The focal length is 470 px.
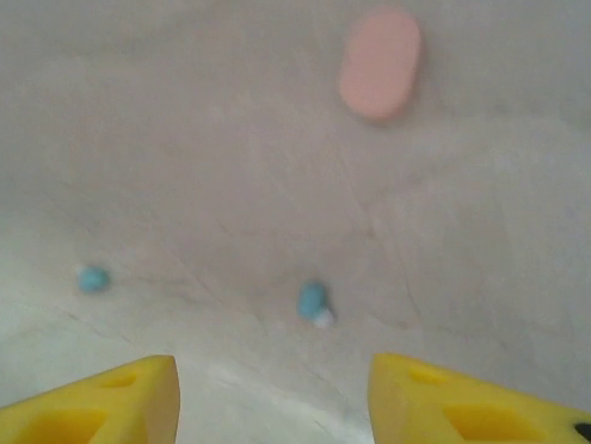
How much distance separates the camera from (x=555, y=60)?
0.247 meters

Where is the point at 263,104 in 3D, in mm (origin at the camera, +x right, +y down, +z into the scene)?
(-21, -77, 303)

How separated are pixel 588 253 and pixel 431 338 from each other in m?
0.089

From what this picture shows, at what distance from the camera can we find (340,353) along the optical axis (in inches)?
11.20

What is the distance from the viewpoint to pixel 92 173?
1.155 ft

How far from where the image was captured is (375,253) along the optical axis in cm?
27.8

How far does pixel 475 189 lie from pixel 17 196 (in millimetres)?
354

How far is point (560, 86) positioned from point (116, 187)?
11.48 inches

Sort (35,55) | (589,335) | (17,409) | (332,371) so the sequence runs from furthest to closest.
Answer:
(35,55) → (332,371) → (589,335) → (17,409)

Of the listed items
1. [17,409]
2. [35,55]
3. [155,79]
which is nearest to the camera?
[17,409]

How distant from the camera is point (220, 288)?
0.313 meters

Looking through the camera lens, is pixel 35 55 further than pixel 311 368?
Yes

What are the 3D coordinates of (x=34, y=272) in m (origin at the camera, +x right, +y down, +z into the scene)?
(-0.214, 0.042, 0.371)

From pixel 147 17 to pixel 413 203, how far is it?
0.237 metres

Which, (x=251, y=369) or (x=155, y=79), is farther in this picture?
(x=155, y=79)

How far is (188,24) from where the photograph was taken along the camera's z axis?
0.324 meters

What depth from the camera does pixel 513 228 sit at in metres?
0.254

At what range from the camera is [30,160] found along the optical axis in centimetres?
37.6

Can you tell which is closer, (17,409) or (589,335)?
(17,409)

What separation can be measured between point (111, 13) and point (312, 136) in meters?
0.196

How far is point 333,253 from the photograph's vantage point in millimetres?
287

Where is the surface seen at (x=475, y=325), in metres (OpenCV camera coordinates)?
(0.096, 0.055, 0.260)

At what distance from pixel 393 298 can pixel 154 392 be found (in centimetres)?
21.4
